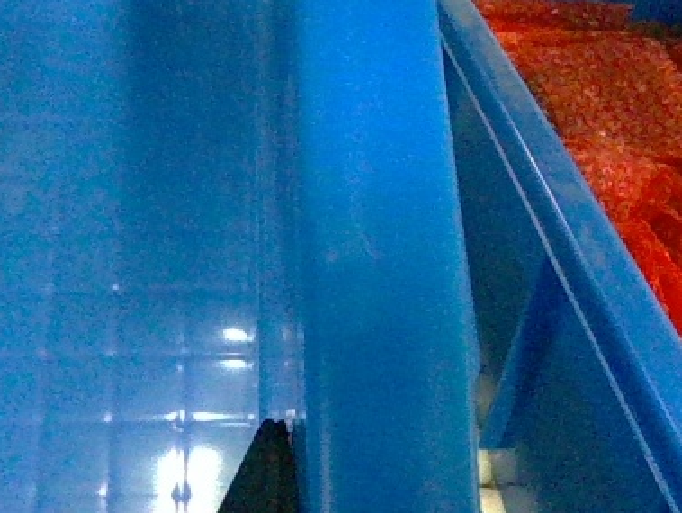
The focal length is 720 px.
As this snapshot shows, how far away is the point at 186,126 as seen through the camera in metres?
0.249

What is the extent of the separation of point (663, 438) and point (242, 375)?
0.123 metres

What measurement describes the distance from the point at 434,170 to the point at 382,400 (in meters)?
0.023

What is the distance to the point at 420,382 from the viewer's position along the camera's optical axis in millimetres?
67

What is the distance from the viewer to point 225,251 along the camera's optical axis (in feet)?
0.818

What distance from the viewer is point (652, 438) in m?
0.184

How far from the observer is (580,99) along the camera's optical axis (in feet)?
1.468

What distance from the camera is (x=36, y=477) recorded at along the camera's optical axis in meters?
0.202

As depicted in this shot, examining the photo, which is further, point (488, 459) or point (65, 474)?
point (488, 459)

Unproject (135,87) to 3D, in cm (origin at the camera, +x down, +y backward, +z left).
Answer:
(-5.9, -24.7, 7.2)

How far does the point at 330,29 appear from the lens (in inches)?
2.94

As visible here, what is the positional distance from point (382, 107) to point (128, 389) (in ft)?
0.562

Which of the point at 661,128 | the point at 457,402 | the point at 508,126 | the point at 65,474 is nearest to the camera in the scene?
the point at 457,402

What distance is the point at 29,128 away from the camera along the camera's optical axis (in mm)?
239

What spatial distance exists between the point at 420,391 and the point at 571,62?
17.53 inches

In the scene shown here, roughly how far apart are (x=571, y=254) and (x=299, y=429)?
0.176 meters

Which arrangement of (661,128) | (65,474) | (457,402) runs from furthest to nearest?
(661,128) → (65,474) → (457,402)

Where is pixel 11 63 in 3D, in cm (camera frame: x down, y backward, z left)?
(-6.9, -24.8, 11.8)

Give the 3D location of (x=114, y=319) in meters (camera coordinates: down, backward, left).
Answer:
(0.020, -0.224, 0.072)

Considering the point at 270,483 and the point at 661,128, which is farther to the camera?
the point at 661,128

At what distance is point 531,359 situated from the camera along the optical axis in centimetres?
28.9

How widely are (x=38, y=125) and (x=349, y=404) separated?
210 mm

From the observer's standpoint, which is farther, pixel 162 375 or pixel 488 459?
pixel 488 459
